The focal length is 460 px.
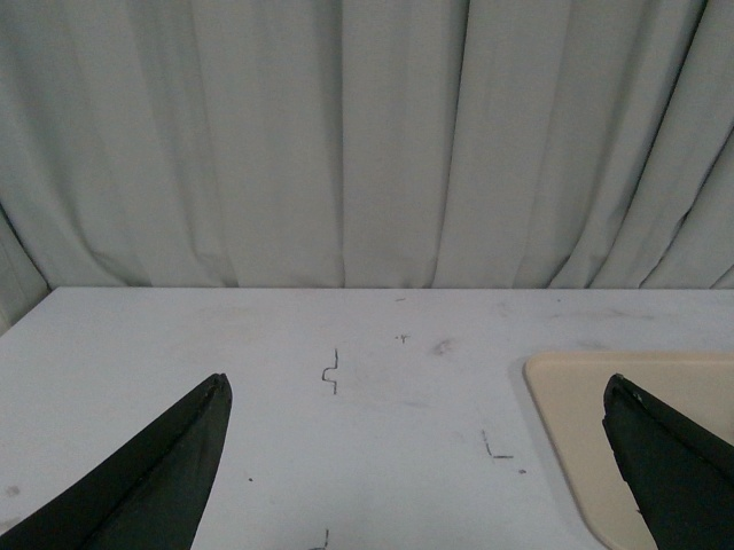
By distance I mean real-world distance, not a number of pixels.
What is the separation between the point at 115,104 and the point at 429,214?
1.161ft

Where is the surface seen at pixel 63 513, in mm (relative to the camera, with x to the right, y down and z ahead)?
(-41, 32, 62)

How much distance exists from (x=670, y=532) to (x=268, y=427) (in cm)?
37.9

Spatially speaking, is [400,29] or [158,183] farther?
[158,183]

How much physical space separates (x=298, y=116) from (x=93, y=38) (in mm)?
201

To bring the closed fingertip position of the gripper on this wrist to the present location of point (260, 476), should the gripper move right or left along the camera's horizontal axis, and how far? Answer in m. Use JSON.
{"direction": "left", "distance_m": 0.096}

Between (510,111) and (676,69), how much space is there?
16.8cm

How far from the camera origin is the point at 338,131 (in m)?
0.49

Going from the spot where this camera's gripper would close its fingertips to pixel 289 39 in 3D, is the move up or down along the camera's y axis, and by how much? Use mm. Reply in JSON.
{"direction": "up", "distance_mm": 253}

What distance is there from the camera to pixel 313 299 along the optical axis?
0.61 m

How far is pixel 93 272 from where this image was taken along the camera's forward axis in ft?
2.00

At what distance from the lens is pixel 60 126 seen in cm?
49.1

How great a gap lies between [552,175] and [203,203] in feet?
1.34

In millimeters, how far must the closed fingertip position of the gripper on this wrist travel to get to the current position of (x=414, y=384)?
380

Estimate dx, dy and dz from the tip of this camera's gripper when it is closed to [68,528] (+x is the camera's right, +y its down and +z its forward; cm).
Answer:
(-4.8, 1.1, -4.2)

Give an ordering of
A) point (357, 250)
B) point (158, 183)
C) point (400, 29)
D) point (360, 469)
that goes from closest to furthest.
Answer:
point (360, 469)
point (400, 29)
point (158, 183)
point (357, 250)

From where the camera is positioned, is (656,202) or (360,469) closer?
(360,469)

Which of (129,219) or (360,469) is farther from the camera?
(129,219)

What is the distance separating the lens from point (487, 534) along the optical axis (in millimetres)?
334

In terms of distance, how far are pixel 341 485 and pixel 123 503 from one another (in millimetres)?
333

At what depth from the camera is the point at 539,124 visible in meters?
0.48

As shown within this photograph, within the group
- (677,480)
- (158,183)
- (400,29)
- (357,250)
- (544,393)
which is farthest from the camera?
(357,250)

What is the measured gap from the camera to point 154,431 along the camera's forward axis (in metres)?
0.08

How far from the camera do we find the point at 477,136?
48.4 centimetres

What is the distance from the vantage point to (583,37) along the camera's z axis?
0.45m

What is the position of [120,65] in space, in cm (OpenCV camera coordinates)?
(-23.8, -21.0, 44.0)

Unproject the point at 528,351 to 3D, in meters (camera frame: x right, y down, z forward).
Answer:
(0.183, 0.078, 0.516)
